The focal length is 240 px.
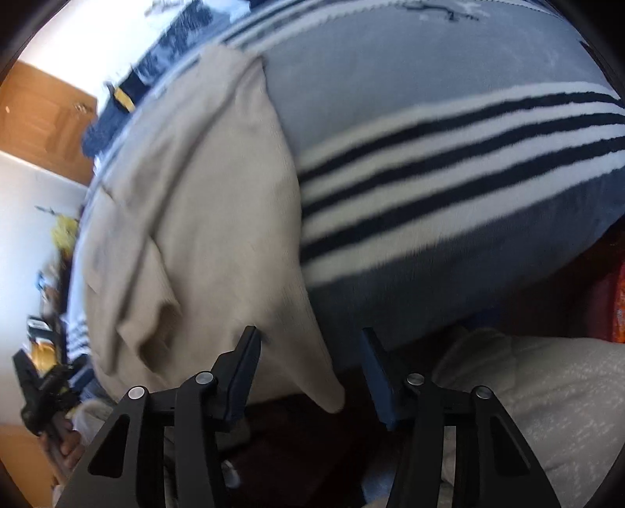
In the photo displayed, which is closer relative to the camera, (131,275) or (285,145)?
(285,145)

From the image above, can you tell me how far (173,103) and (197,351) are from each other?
1.159 ft

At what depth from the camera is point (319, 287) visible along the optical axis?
124mm

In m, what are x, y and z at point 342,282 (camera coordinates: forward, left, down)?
(0.119, -0.017, 0.006)

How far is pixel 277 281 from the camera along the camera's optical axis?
0.403ft

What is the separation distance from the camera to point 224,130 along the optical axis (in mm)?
182

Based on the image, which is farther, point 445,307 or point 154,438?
point 445,307

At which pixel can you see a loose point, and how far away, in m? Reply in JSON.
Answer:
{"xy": [328, 395], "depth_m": 0.125}

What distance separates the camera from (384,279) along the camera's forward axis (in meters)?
0.11

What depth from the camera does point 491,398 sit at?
58 mm

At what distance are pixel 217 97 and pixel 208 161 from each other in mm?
94

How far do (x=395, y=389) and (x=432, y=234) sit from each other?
72 mm

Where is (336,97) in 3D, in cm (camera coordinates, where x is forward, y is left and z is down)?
(14.1, -2.1, -12.5)

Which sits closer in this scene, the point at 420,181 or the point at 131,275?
the point at 420,181

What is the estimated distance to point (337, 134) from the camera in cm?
13.5

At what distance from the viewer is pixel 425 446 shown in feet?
0.15

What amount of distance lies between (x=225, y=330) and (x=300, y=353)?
2.03 inches

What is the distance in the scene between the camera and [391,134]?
11.9 centimetres
